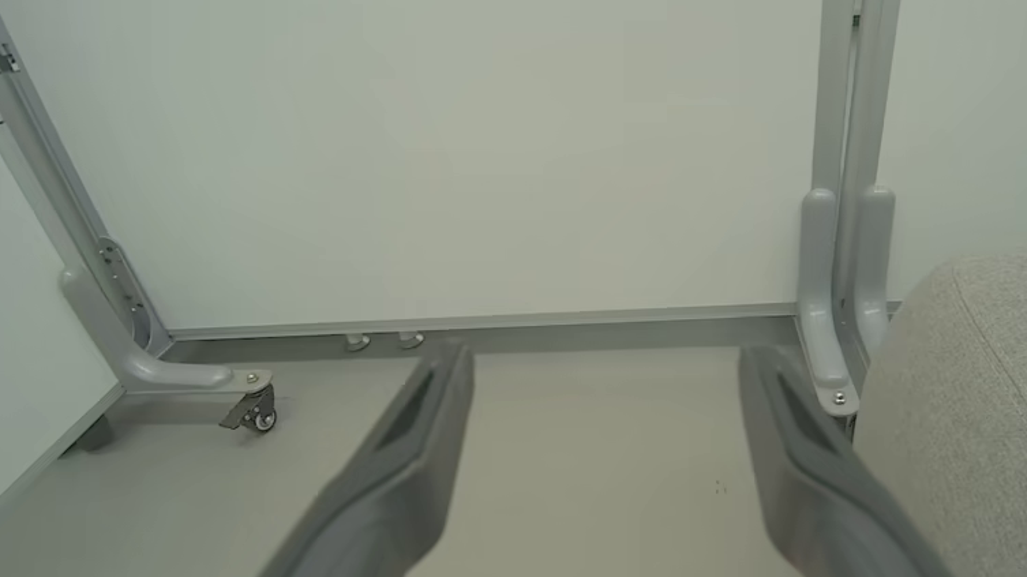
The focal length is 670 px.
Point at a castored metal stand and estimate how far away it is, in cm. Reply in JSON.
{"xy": [152, 374], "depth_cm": 88.4}
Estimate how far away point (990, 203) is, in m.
0.78
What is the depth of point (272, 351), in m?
1.06
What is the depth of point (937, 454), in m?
0.38
